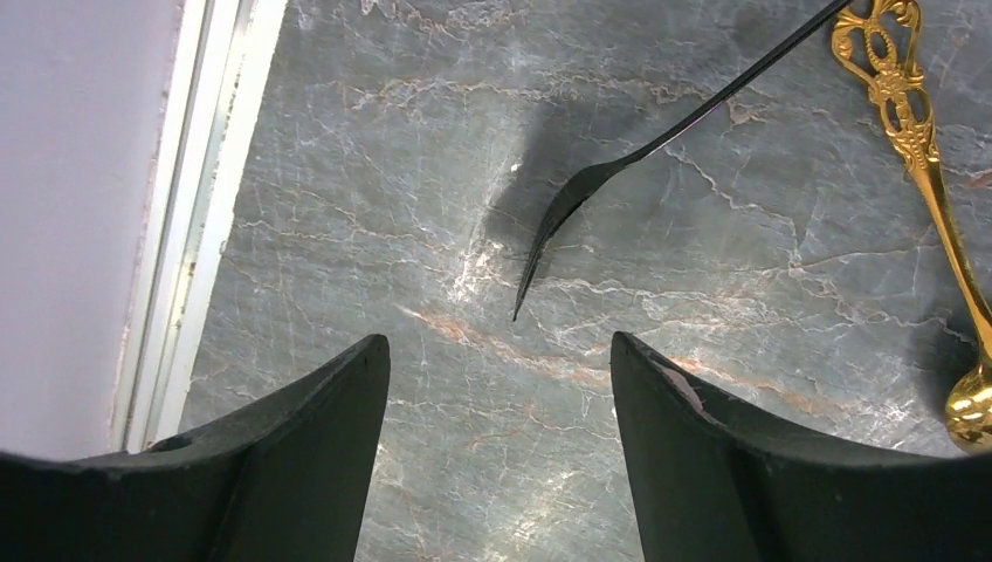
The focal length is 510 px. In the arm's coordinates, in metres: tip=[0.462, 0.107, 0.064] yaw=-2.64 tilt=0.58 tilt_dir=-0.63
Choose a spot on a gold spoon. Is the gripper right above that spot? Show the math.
Gold spoon: pixel (894, 81)
Spot straight below the gripper: (533, 286)
Offset right in the picture ≈ 0.101 m
Offset up in the picture ≈ 0.072 m
Picture right, in the arm's axes = (cos(yaw), sin(yaw)) = (cos(-2.64), sin(-2.64)) = (-0.877, -0.481)
Picture up, in the arm's axes = (-sin(yaw), cos(yaw)) = (0.481, -0.877)
Move = offset right × picture right + offset up × picture up = 0.101 × (-0.877, -0.481) + 0.072 × (0.481, -0.877) = (-0.054, -0.112) m
New position = tip + move = (0.462, 0.107) + (-0.054, -0.112) = (0.408, -0.005) m
Distance to move = √((-0.054)² + (-0.112)²) = 0.124 m
Lined up (within 0.02 m)? 0.124 ≥ 0.02, so no
